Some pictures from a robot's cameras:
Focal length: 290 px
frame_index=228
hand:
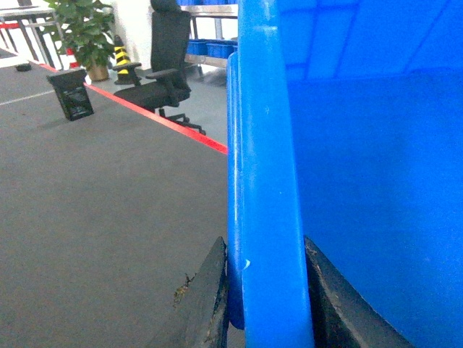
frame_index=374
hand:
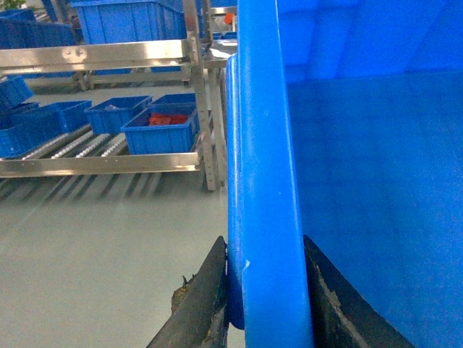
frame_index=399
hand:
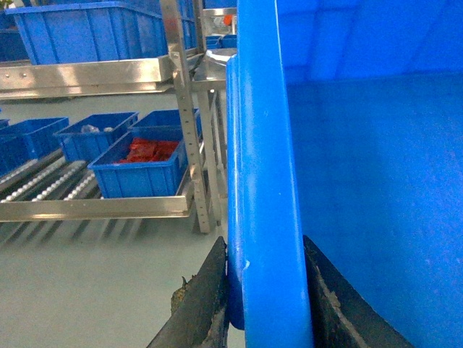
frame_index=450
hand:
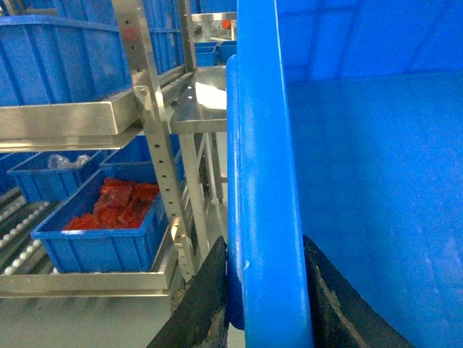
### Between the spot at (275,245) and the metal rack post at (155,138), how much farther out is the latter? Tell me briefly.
It's 0.669 meters deeper.

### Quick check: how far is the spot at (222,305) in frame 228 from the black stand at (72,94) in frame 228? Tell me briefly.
Around 1.021 meters, point to point.

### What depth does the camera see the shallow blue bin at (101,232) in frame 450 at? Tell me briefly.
I'd estimate 0.891 meters.

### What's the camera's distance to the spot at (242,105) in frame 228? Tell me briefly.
It's about 0.091 meters away.

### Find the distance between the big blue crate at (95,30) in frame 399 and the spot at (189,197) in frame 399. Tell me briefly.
0.693 meters

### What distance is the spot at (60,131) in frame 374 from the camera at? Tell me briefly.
It's 1.992 meters away.

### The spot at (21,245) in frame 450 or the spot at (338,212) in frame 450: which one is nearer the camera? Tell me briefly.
The closer one is the spot at (338,212) in frame 450.

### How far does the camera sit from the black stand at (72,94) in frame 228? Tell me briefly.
I'd estimate 0.906 meters.

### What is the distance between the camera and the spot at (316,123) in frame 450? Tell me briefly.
It's about 0.270 meters away.

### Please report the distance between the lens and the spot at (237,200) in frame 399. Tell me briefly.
Somewhere near 0.081 meters.

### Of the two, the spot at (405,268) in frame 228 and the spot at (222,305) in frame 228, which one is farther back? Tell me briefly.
I'd go with the spot at (405,268) in frame 228.

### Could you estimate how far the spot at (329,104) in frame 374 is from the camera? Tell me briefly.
I'd estimate 0.275 meters.

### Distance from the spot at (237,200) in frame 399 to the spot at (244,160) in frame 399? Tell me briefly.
About 0.012 meters.

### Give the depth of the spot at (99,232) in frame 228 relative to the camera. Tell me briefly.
0.494 meters, roughly.

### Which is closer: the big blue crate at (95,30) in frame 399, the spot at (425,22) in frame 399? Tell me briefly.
That would be the spot at (425,22) in frame 399.

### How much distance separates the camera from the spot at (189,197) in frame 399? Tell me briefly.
It's about 1.273 meters away.

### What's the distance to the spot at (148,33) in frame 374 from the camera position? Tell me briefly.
The camera is 1.221 meters from the spot at (148,33) in frame 374.

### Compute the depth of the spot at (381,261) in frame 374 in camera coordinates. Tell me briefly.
Depth: 0.218 meters.

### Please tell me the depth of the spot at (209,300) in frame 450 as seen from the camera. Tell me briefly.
Roughly 0.070 meters from the viewpoint.

